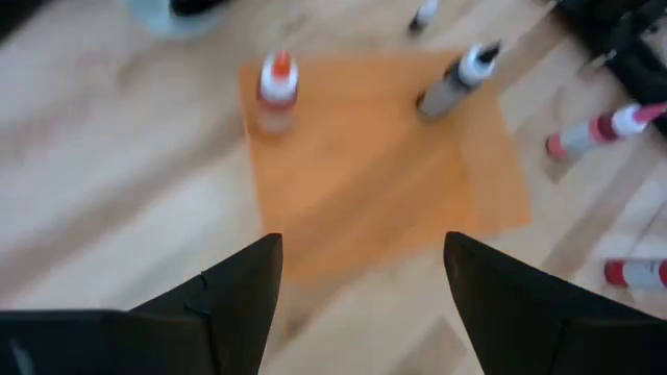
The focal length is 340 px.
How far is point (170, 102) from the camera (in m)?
0.33
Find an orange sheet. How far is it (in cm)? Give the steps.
Location: (376, 180)
Edge pixels: (255, 181), (501, 115)
Span in pixels = √((501 − 255)² + (181 − 115)²) = 255 px
Actual span ≈ 25.7 cm
Distance = focal length × actual span ÷ span in pixels = 340 × 25.7 ÷ 255 = 34.3 cm
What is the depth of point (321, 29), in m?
0.39
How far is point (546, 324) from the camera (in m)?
0.06
